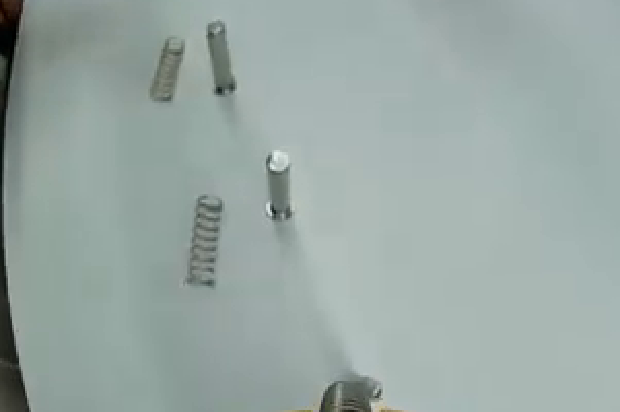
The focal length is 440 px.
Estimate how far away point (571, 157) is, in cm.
30.0
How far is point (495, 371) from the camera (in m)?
0.233
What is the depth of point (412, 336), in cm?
23.7
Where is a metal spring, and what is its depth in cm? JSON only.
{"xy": [204, 233], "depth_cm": 25.0}
